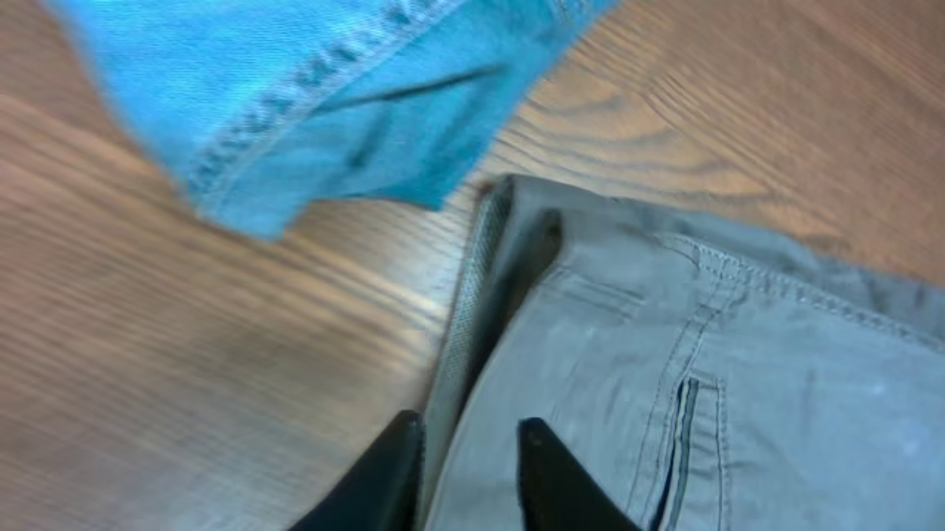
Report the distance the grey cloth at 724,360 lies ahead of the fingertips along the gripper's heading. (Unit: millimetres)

119 mm

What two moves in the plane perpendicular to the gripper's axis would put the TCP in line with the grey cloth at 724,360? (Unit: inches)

4.9 in to the right, 2.8 in down

